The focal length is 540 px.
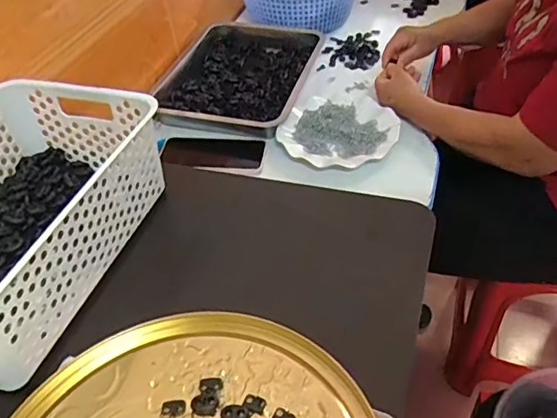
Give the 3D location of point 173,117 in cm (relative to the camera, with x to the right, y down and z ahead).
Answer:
(-17.0, -15.0, 88.6)

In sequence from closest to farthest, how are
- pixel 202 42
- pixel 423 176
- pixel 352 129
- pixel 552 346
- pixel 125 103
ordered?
pixel 125 103 < pixel 423 176 < pixel 352 129 < pixel 202 42 < pixel 552 346

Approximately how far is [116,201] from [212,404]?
22.2 cm

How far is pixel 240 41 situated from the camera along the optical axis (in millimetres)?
1067

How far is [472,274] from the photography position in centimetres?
92.8

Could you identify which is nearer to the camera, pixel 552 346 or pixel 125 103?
pixel 125 103

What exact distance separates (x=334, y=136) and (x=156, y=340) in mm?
469

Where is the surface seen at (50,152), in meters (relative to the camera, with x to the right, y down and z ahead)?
(-0.271, -0.068, 0.661)

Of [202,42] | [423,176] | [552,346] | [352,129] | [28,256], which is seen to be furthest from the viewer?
[552,346]

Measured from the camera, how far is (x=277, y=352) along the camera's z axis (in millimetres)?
460

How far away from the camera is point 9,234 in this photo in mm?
572

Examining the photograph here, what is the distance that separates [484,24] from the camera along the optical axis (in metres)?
1.04

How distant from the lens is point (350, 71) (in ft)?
3.33

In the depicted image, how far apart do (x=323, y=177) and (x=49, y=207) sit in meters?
0.36

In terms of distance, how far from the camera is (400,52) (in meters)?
0.91

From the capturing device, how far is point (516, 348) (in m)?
1.34

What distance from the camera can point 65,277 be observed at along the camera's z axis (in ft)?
1.61

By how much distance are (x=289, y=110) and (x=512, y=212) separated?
38.2 cm

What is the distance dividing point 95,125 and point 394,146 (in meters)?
0.43

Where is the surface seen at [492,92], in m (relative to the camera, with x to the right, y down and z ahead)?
(0.338, -0.183, 0.819)

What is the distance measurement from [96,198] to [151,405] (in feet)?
0.62

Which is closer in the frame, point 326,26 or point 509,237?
point 509,237

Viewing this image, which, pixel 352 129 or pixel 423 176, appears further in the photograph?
pixel 352 129
